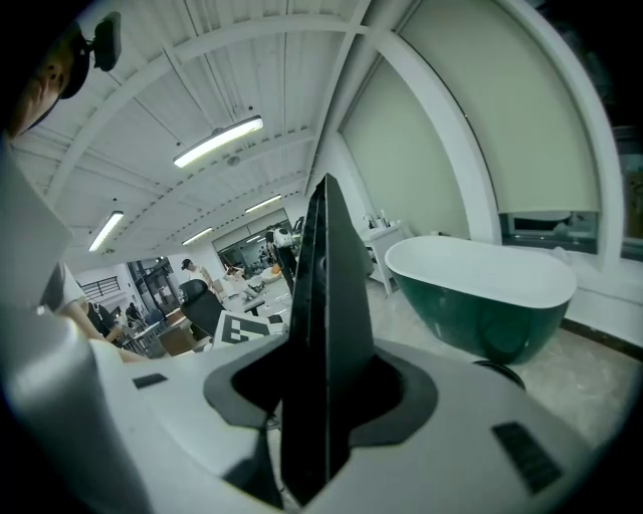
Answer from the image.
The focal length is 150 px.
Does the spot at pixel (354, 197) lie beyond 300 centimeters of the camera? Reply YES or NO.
NO
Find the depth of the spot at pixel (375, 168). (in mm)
approx. 1885 millimeters
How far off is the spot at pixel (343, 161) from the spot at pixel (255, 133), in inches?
approx. 57.8 inches
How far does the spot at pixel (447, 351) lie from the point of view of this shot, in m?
approx. 0.778 meters
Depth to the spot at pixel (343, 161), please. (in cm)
approx. 225.5 centimeters
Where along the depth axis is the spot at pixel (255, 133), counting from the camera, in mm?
approx. 1817 millimeters
